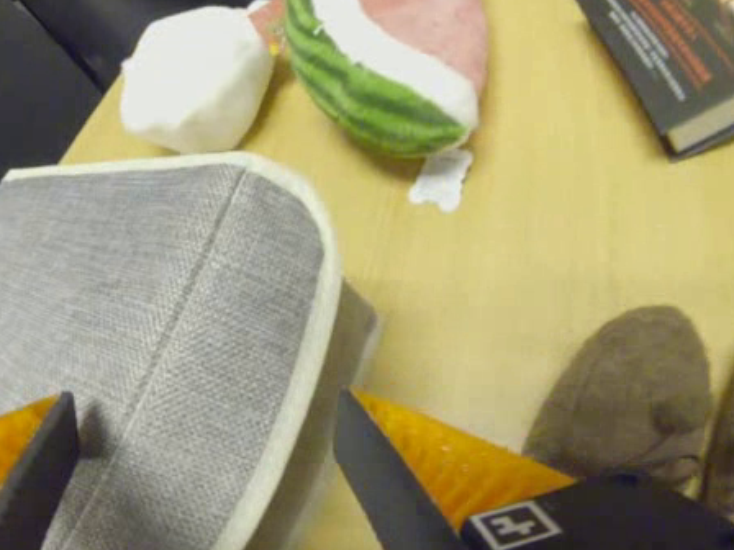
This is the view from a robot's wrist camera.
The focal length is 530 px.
Question: What's the camera's distance to the wooden table at (598, 226) in inches? A rough figure will do.
Answer: 12 inches.

Question: Which of these two is further from the camera: the grey fabric storage box at (143, 342), the white plush at (194, 76)?
Answer: The white plush.

Question: Report the depth value at point (189, 40). [inches] A rough figure will do.
Answer: 15 inches.

